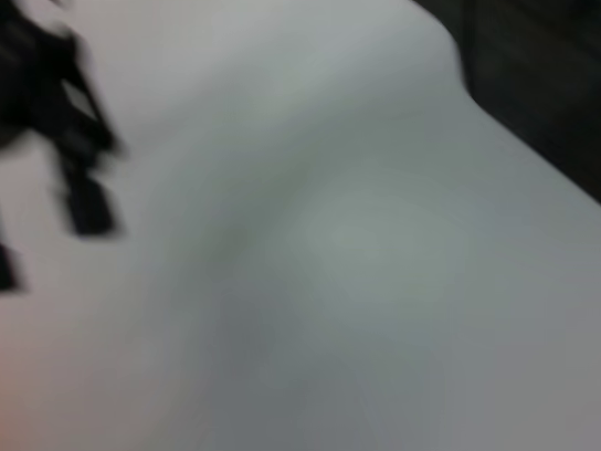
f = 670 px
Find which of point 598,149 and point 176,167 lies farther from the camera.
point 598,149

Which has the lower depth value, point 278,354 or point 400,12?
point 278,354

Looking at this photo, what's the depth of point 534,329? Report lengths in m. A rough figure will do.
0.30 m

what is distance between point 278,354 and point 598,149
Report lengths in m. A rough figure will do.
0.98 m

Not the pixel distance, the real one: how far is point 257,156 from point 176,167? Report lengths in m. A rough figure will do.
0.06 m

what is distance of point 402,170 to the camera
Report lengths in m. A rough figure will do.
0.36 m

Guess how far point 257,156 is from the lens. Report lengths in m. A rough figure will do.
0.40 m

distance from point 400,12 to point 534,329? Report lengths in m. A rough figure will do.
0.21 m

